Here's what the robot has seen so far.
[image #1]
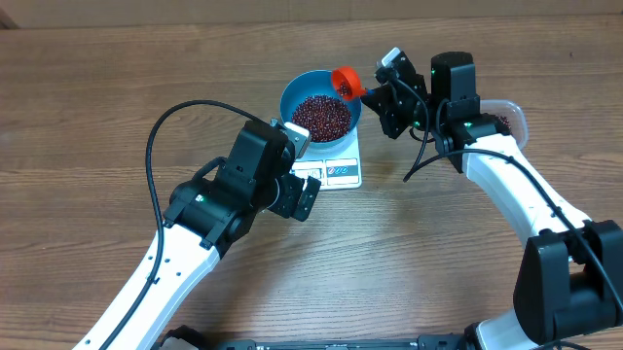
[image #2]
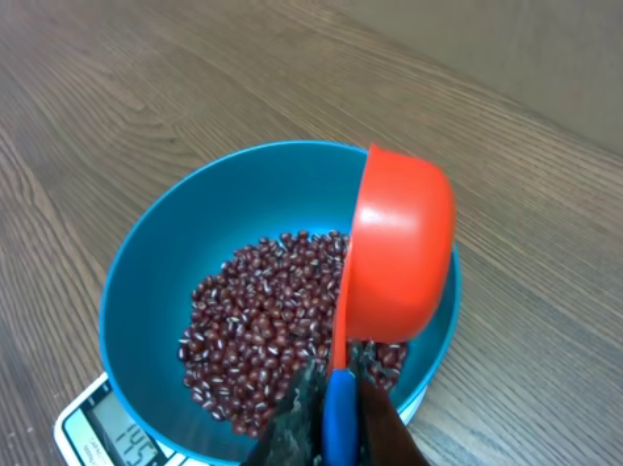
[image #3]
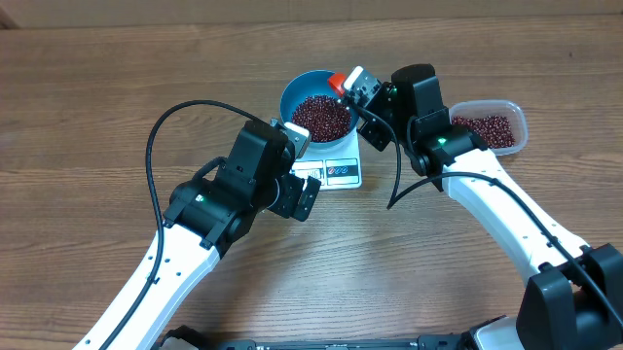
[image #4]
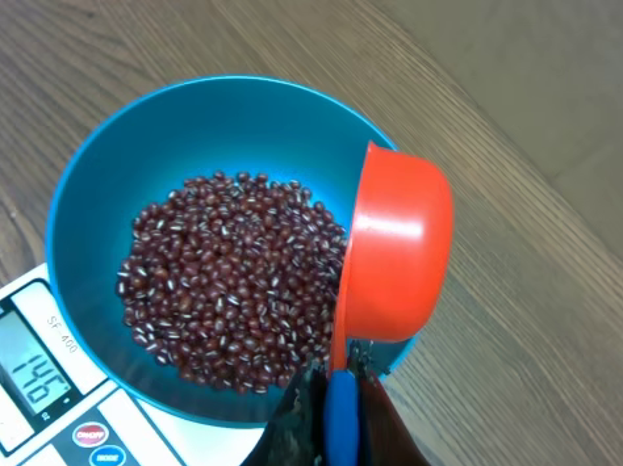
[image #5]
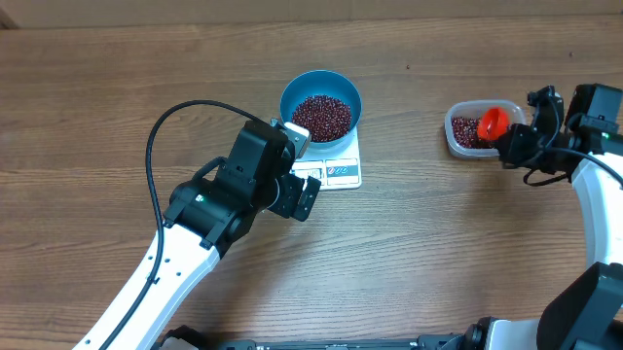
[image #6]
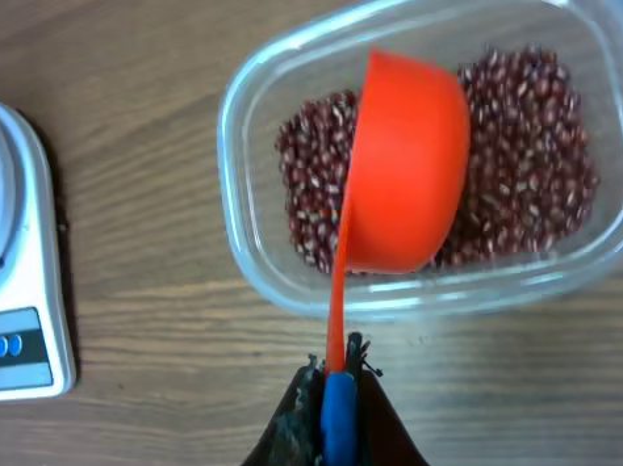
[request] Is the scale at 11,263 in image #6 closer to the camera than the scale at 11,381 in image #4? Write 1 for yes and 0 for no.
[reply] 0
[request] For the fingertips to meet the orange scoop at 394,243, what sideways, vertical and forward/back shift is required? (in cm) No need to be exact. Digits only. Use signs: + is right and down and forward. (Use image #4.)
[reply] (1, -2, 3)
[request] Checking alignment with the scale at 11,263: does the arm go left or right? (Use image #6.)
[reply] left
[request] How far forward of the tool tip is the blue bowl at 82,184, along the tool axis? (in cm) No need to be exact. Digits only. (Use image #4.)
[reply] 10
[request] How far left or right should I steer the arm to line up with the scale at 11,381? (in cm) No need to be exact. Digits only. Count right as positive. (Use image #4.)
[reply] -17
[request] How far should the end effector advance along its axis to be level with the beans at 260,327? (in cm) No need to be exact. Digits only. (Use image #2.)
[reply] 12
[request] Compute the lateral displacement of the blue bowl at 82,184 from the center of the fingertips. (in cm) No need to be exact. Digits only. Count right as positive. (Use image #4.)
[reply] -12
